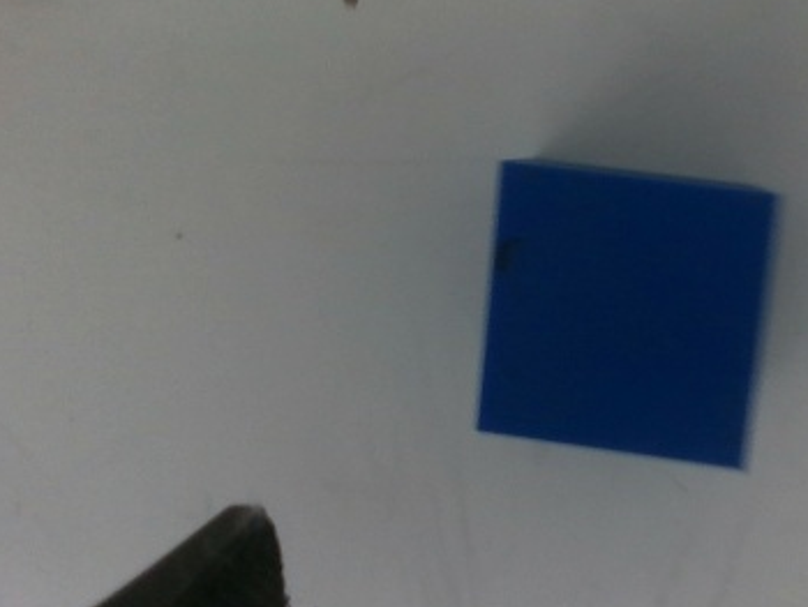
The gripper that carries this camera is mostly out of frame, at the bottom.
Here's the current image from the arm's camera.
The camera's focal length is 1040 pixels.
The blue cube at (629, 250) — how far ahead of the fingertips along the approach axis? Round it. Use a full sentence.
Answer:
The approach-axis offset between the TCP and the blue cube at (629, 250) is 3 inches.
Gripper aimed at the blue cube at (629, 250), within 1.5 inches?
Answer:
yes
